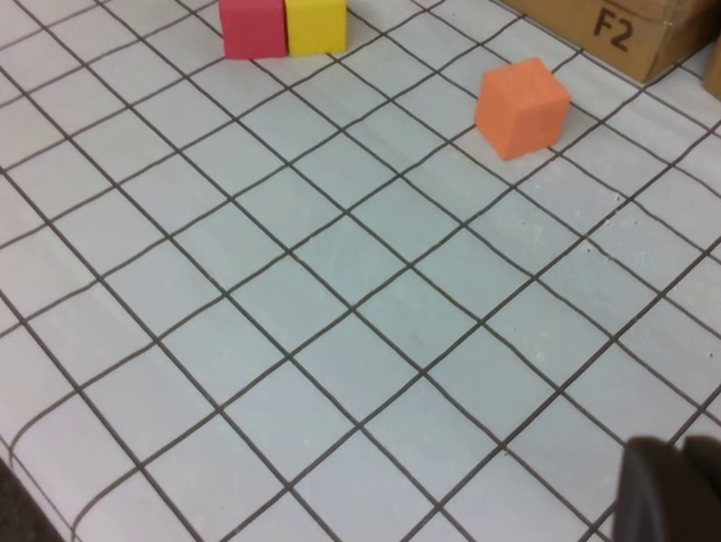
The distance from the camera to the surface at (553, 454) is 34 cm.
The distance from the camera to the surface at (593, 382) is 36 cm.
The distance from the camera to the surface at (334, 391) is 35 cm.
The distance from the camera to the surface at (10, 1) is 51 cm.
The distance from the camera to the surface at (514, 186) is 43 cm.
